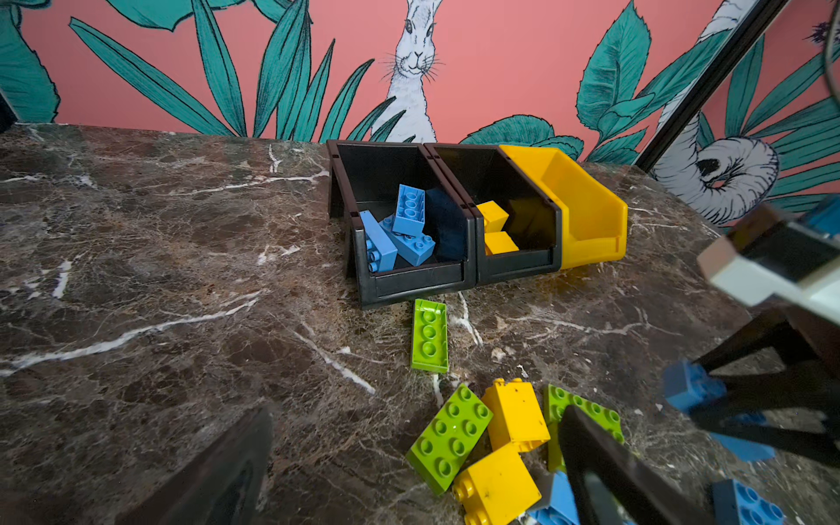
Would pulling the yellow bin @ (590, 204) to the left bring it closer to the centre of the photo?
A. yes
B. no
A
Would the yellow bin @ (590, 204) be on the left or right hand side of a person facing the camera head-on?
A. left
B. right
A
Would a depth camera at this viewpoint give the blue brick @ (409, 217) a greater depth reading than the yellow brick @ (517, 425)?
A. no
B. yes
B
